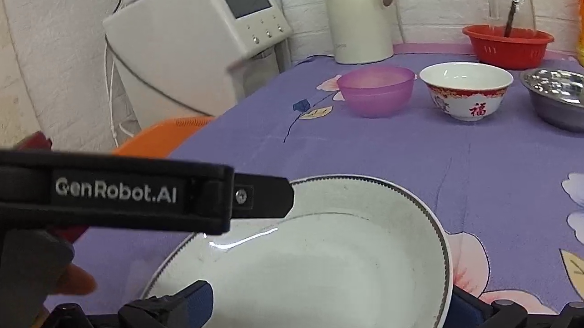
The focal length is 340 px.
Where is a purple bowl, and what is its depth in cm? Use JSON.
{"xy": [373, 91], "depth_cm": 37.6}
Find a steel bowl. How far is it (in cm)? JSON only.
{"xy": [561, 91], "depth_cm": 34.2}
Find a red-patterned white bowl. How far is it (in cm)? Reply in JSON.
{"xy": [467, 91], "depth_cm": 31.4}
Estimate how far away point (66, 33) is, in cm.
65.9
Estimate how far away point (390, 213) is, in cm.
16.6
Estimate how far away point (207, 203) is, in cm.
8.9
